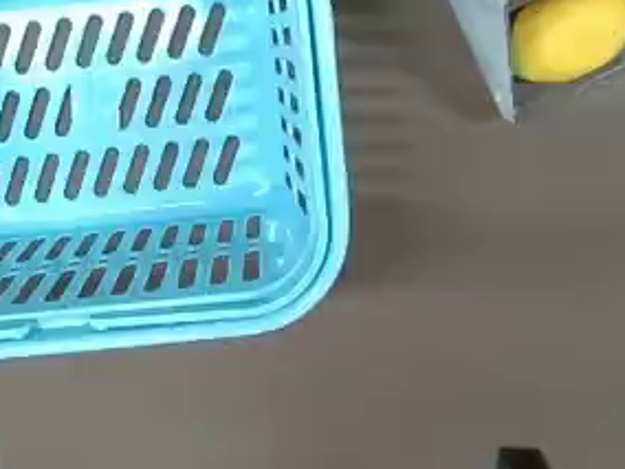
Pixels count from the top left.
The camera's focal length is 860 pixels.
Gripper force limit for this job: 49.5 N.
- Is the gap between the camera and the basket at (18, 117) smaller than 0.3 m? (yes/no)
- no
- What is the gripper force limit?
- 49.5 N
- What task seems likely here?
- Possibly moving an item between containers
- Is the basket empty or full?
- The part of the basket in view is empty.
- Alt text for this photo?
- A light blue plastic basket with slots sits on a brownish surface, with a yellow object in a grey container at the top right.
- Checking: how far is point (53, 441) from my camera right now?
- approx. 0.663 m
